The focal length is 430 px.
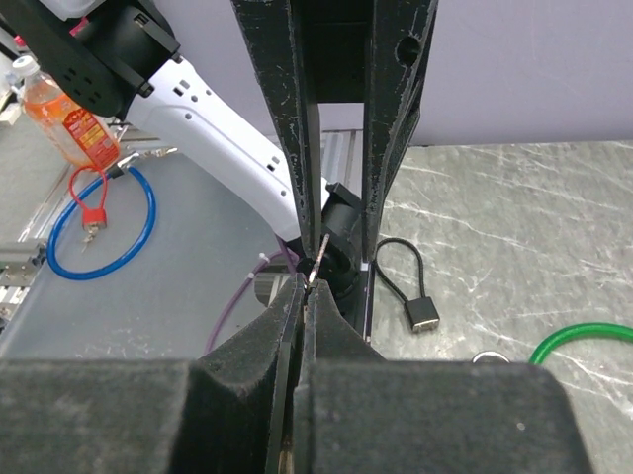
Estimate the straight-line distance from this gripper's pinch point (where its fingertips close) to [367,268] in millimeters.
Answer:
421

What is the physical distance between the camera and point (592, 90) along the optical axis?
599 mm

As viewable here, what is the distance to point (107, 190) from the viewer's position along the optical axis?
74.0 cm

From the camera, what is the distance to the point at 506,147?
65.1 centimetres

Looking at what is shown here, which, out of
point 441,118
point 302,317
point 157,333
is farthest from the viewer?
point 441,118

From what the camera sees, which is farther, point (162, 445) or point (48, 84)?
point (48, 84)

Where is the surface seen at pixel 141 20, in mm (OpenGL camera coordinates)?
(-143, 177, -350)

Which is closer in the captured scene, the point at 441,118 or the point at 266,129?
the point at 441,118

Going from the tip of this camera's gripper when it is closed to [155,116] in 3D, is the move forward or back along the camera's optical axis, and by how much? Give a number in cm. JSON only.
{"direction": "forward", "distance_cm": 21.9}

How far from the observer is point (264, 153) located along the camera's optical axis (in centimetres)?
40.7

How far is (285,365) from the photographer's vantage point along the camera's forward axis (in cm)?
7.8

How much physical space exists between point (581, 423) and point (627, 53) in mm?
472

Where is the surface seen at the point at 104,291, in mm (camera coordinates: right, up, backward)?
(-300, -78, -611)

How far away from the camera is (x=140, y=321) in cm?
57.0

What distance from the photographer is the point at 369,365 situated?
0.033 meters

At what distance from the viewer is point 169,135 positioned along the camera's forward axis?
0.384 m

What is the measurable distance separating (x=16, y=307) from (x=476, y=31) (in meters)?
0.751

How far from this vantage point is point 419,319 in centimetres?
49.0

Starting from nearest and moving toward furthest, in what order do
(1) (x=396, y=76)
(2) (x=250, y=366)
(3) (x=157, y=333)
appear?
(2) (x=250, y=366), (1) (x=396, y=76), (3) (x=157, y=333)

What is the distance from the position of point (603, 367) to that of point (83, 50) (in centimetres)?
56.6

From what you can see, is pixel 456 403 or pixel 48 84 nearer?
pixel 456 403

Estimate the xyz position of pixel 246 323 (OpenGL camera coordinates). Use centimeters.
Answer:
(-8.7, -10.8, -54.1)

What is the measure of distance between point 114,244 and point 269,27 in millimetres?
606

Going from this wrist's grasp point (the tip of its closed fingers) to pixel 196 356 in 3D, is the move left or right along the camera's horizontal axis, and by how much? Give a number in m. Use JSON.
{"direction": "left", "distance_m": 0.143}

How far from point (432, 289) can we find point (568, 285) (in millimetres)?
157

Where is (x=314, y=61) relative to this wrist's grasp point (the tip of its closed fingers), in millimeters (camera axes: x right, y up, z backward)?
(2, 81, -4)

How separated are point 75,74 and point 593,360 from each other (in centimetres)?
56.2
